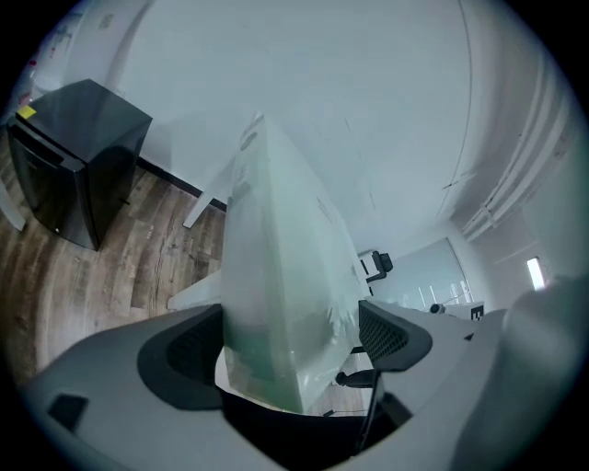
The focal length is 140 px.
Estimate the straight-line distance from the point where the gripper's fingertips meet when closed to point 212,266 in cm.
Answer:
92.7

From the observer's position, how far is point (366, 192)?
41.95 inches

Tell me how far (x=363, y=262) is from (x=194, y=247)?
1.44 metres

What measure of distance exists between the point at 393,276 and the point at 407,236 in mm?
711

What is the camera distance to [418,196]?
3.706ft

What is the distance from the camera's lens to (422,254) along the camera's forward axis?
1.83 meters

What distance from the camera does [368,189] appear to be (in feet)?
3.39

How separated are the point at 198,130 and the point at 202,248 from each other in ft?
2.31

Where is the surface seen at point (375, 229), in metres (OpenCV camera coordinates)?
(1.025, -0.079, 1.601)

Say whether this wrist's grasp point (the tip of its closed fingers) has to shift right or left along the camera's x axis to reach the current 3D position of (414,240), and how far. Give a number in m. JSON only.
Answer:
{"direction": "right", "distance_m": 2.087}

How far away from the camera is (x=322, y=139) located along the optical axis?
0.68m

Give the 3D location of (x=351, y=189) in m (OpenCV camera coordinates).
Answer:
(0.446, -0.369, 1.020)

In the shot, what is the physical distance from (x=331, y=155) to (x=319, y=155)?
3.04 inches

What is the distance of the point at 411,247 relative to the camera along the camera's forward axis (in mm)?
1982

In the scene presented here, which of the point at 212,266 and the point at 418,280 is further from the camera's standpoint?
the point at 418,280

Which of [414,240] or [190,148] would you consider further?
[414,240]

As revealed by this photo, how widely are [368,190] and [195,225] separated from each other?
1.34 m

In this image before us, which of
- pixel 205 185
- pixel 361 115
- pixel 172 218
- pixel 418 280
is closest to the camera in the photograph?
pixel 361 115

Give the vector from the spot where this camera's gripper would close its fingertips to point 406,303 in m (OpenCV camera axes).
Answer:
(1.845, 1.067, 1.691)

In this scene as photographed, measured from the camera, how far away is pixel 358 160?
0.81 meters

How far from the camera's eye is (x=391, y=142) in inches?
26.98

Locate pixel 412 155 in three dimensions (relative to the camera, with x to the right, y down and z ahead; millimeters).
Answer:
(872, -597, 753)

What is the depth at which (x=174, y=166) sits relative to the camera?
650 millimetres

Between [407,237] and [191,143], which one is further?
[407,237]

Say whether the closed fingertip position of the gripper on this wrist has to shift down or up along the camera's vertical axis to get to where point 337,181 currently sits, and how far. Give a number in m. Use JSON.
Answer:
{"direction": "up", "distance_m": 0.450}

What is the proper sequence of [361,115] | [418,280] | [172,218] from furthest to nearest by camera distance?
1. [418,280]
2. [172,218]
3. [361,115]

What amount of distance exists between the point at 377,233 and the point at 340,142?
139.6 cm
